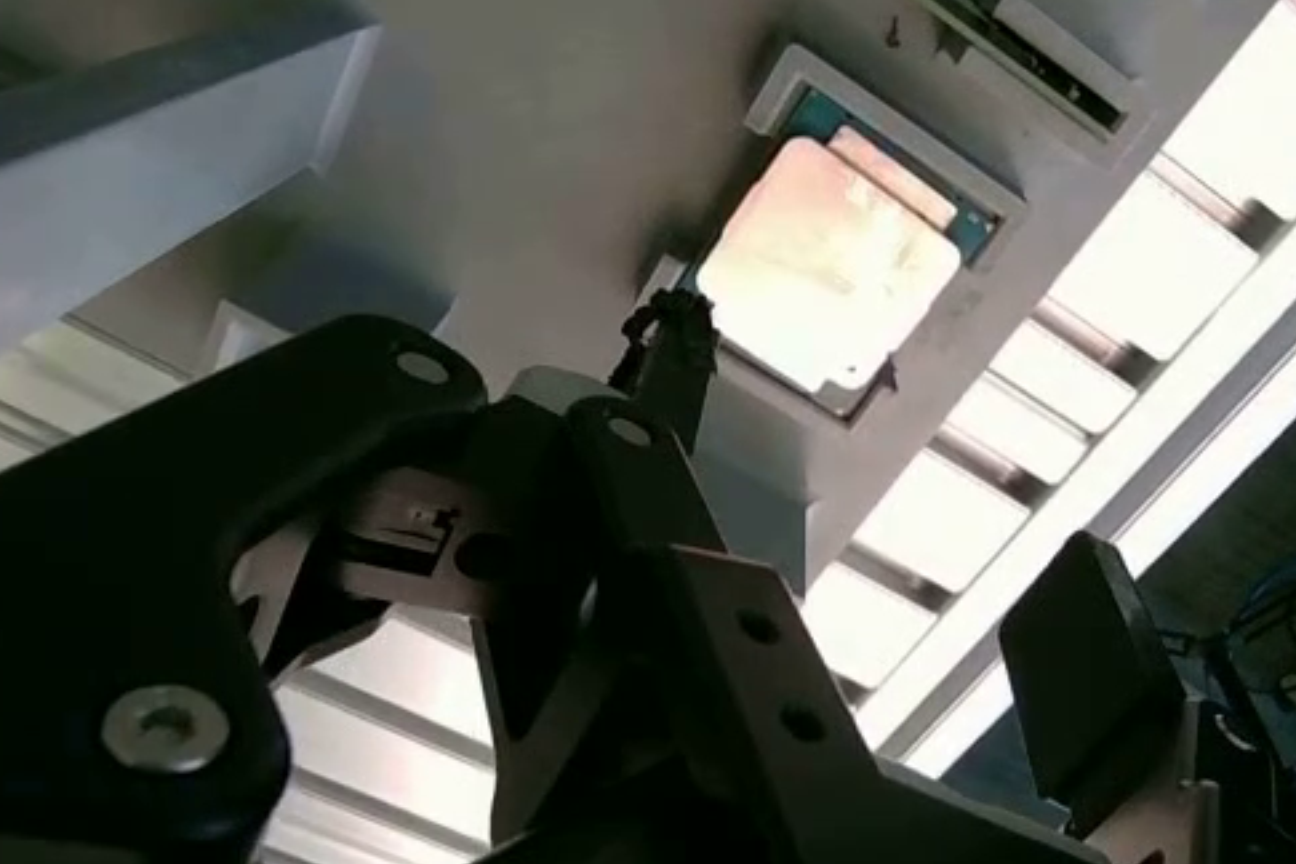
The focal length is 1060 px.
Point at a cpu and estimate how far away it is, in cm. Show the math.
Pixel: (828, 262)
Endpoints: (755, 361), (883, 191)
Span in pixels = sqrt((883 - 755)**2 + (361 - 191)**2) = 213 px
Real span ~ 4.4 cm
Distance from the camera = focal length * real span / span in pixels = 1060 * 4.4 / 213 = 21.9 cm
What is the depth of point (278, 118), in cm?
18.2
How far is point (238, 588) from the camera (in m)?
0.08
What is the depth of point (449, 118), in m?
0.21
